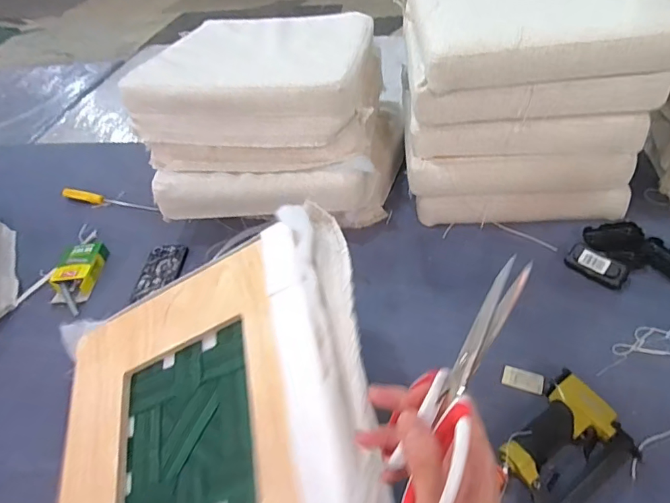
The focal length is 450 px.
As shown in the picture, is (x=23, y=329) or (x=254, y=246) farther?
(x=23, y=329)

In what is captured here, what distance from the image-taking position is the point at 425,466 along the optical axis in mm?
279

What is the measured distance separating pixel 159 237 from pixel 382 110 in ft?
2.11

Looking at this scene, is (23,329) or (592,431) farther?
(23,329)

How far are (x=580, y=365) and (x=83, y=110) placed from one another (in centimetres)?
228.1

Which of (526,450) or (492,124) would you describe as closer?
(526,450)

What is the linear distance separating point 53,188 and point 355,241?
922 mm

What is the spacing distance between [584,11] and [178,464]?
91.1 centimetres

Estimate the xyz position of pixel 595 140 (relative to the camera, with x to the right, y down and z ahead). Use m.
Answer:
(0.494, -0.208, 0.823)

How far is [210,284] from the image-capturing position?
0.66 meters

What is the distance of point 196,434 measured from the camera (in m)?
0.57

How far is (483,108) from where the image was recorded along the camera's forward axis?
79.8 cm

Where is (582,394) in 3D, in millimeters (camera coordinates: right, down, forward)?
(366, 210, 631)

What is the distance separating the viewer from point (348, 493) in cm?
42.4

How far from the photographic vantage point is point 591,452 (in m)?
0.60

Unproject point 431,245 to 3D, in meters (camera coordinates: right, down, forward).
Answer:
(0.211, -0.011, 0.955)

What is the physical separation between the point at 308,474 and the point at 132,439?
11.39 inches

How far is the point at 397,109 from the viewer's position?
1236 millimetres

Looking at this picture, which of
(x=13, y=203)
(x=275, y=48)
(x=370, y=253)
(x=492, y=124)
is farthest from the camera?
(x=13, y=203)

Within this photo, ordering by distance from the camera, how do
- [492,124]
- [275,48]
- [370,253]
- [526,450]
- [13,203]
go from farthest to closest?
[13,203], [275,48], [370,253], [492,124], [526,450]

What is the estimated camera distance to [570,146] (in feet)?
2.75

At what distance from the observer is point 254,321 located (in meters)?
0.59

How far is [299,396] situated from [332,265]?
0.533 ft
